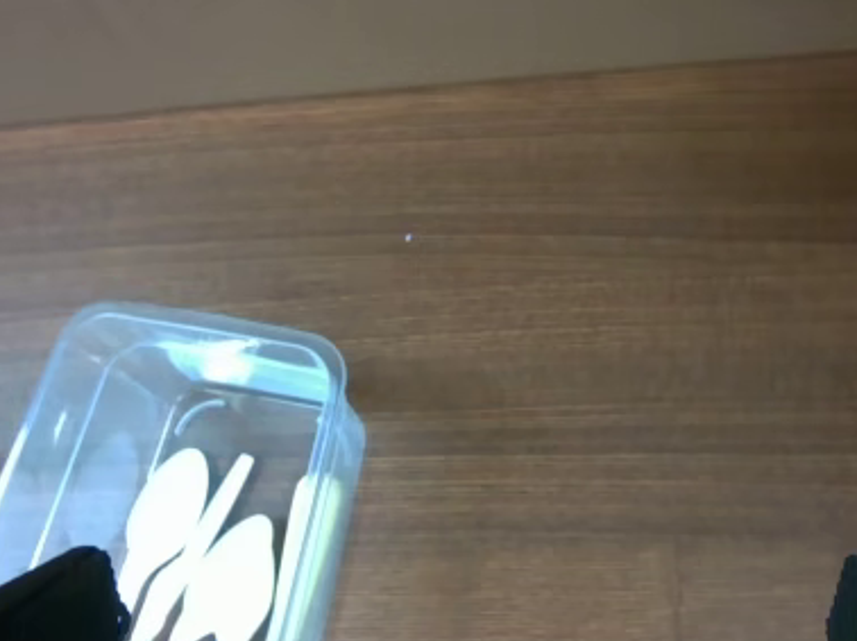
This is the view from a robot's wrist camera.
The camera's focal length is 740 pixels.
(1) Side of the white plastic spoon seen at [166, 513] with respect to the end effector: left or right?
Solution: left
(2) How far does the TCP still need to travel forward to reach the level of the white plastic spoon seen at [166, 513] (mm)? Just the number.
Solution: 235
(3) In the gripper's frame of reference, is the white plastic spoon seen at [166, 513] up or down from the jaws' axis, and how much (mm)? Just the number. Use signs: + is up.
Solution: -182
